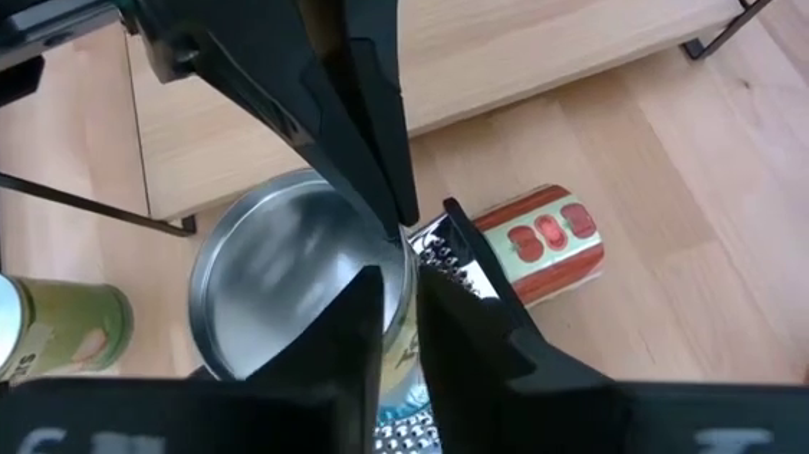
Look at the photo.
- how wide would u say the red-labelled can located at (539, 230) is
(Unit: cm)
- Approx. 5.6cm
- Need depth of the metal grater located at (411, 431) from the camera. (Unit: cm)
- Approx. 23.8cm
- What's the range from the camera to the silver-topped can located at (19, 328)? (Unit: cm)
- Approx. 27.0cm
